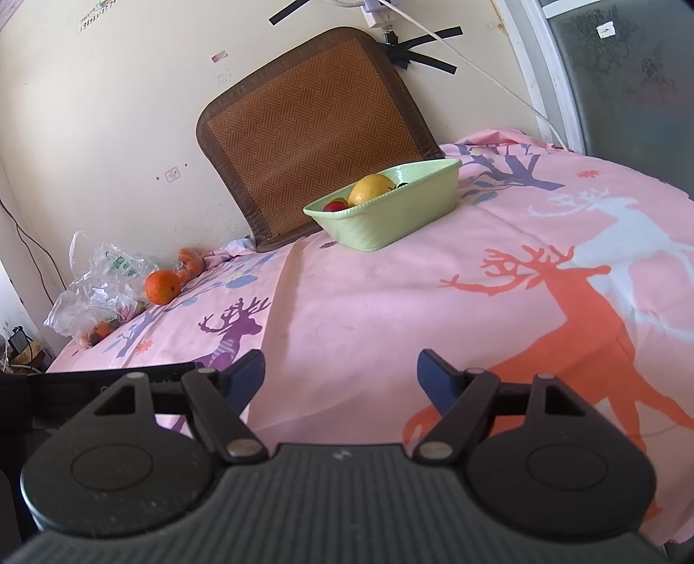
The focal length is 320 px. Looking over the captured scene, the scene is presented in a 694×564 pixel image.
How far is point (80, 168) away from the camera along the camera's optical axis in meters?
0.57

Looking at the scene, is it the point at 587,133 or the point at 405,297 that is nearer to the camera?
the point at 405,297

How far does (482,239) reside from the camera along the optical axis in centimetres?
26.2

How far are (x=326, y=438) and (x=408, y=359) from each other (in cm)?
6.6

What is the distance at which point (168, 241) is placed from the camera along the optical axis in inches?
25.79

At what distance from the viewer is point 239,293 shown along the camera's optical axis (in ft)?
1.30

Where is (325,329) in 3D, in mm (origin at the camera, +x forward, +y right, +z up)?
(243, -9, -39)

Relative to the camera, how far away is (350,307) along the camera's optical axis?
0.836ft

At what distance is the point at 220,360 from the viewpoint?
26.2 centimetres

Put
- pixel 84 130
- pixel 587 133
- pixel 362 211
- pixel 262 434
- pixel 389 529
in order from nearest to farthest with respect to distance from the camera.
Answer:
pixel 389 529
pixel 262 434
pixel 362 211
pixel 587 133
pixel 84 130

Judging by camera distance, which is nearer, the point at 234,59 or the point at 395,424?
the point at 395,424

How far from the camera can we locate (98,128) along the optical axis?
534 mm

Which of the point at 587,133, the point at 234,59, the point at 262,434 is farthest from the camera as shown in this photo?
the point at 234,59

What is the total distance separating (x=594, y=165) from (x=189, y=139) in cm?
69.2

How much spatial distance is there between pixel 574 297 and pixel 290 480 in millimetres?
186

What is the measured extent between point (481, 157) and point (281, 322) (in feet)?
1.35

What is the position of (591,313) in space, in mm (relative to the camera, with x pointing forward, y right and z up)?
(142, 144, -20)

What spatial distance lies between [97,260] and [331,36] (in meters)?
0.64

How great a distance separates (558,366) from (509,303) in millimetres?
57

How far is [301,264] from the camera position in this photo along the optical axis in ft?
1.27

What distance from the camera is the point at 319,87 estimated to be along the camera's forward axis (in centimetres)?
50.4

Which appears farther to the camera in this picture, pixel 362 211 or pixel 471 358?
pixel 362 211

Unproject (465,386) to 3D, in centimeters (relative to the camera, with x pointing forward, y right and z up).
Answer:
(9.5, 4.1, -3.5)
